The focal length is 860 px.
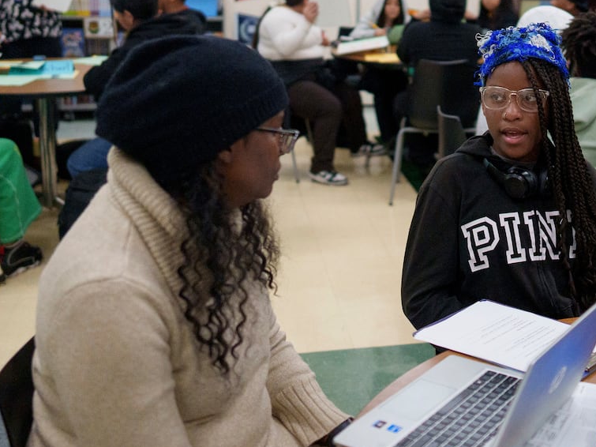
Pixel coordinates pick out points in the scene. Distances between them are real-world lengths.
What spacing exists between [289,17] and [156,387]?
4.50m

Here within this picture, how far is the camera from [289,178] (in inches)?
220

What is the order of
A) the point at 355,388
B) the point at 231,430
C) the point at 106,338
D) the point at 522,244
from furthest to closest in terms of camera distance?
1. the point at 355,388
2. the point at 522,244
3. the point at 231,430
4. the point at 106,338

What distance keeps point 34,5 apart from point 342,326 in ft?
10.2

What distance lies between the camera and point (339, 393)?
2.82 m

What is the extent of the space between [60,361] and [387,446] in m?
0.43

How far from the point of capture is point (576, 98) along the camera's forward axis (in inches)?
104

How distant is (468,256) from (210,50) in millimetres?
807

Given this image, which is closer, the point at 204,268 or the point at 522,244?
the point at 204,268

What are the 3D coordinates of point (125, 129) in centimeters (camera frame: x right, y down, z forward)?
(-22, -12, 111)

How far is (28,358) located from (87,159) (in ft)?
7.95

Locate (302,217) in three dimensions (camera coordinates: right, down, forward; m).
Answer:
(0.03, -0.03, 4.73)

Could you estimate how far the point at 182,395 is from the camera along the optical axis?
3.91ft

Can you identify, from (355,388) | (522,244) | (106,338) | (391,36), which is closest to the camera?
(106,338)

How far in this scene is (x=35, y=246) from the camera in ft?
13.6

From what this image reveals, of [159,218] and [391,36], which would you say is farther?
[391,36]

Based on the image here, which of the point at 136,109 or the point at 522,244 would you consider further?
the point at 522,244

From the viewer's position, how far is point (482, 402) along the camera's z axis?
125 cm

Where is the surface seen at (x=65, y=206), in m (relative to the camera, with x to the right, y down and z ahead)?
(-0.86, -0.07, 3.37)

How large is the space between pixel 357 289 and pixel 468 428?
99.8 inches

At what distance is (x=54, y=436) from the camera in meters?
1.20

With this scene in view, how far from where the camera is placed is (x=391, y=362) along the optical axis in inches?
119

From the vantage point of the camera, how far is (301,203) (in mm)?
4997
